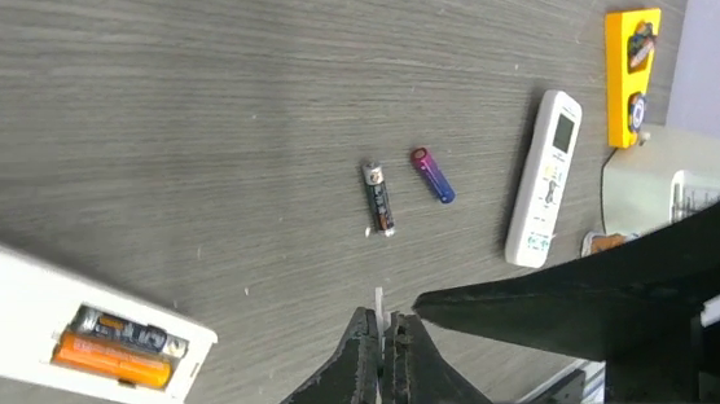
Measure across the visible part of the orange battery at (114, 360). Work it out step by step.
True size ≈ 4.1 cm
Edges: (59, 346), (169, 374)
Size in pixels = √((169 − 59)² + (374 − 346)²) = 114 px
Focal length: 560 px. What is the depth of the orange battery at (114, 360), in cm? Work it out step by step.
Distance = focal length × true size / size in pixels = 560 × 4.1 / 114 = 20.1 cm
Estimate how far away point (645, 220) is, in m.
0.553
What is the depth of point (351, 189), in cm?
29.6
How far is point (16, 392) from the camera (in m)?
0.192
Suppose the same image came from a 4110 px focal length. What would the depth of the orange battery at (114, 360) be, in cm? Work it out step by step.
Distance = focal length × true size / size in pixels = 4110 × 4.1 / 114 = 147.8 cm
